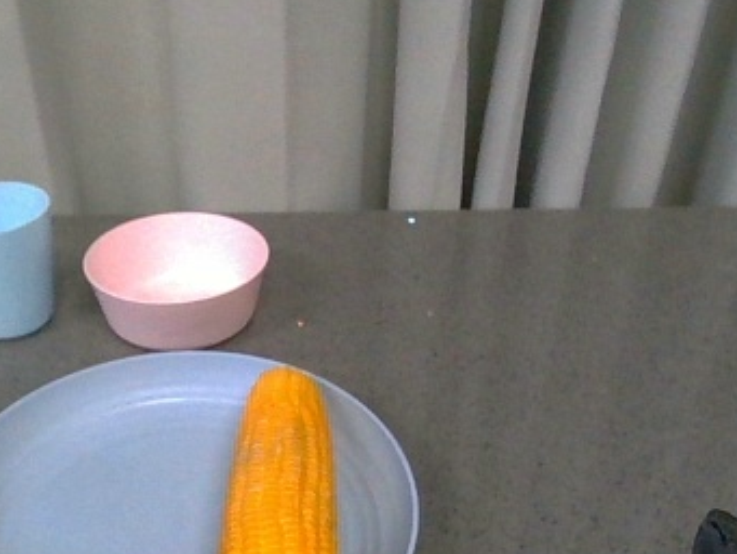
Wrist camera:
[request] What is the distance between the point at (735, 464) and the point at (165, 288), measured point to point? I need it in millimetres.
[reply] 366
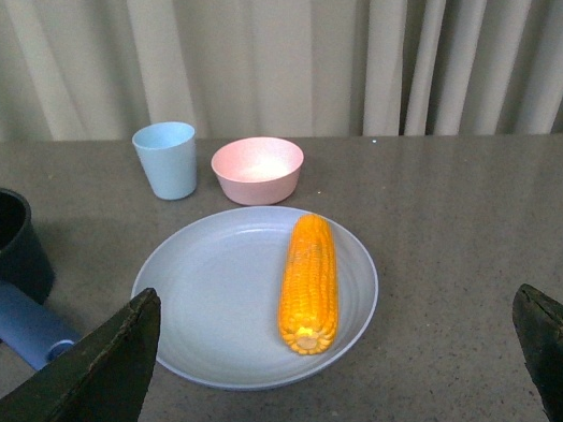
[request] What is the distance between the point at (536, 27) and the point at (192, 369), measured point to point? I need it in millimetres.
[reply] 667
